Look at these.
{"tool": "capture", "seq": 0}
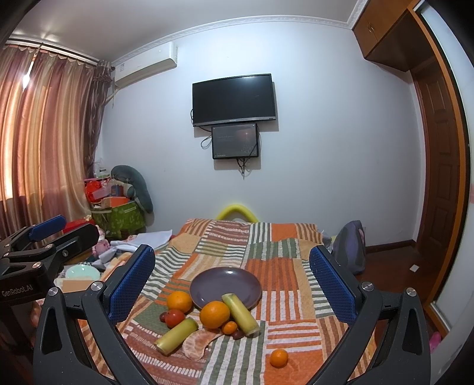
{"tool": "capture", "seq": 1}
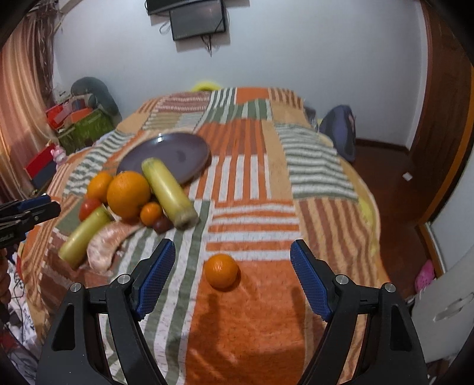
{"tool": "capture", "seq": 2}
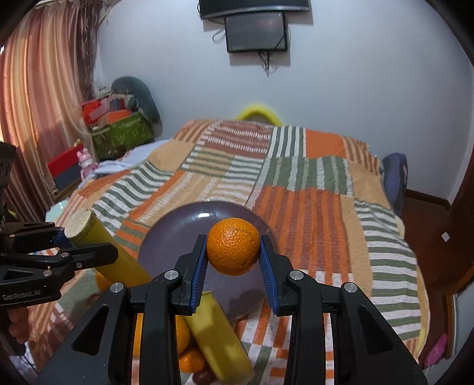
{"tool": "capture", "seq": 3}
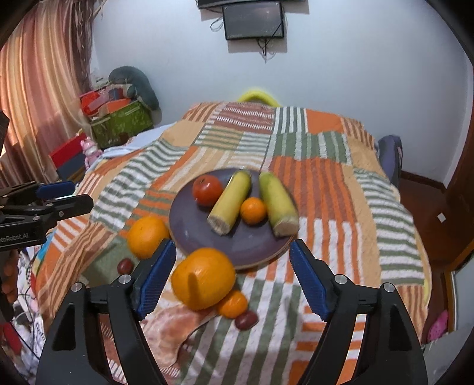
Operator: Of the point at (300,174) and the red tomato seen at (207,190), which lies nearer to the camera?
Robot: the red tomato seen at (207,190)
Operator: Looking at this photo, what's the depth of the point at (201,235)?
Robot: about 0.26m
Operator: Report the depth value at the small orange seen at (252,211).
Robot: about 0.25m
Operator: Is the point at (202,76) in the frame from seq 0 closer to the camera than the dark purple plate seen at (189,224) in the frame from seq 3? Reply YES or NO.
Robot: NO
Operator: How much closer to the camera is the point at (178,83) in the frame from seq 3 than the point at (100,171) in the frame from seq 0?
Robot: 0.50m
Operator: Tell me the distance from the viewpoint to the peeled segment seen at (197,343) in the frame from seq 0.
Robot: about 0.27m
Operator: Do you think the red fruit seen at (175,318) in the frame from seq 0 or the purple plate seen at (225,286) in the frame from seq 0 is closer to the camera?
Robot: the red fruit
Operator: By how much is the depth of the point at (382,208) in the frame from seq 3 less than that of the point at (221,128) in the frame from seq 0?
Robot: 1.22m
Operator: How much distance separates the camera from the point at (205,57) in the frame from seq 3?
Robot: about 1.07m
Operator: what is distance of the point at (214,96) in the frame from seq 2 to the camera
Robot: about 1.23m
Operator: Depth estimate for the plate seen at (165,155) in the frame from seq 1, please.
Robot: about 0.36m
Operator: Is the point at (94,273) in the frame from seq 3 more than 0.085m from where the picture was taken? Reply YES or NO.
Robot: YES
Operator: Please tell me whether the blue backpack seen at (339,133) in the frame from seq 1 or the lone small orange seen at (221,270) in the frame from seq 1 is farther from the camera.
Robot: the blue backpack
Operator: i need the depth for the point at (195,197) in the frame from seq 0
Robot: about 1.72m
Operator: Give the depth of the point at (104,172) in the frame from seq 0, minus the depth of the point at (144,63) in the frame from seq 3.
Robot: 0.61m
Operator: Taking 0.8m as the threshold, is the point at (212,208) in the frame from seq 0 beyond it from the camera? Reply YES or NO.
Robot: YES
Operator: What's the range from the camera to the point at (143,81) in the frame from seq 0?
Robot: about 1.62m
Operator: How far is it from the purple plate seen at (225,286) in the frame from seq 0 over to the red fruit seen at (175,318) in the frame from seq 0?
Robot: about 0.19m
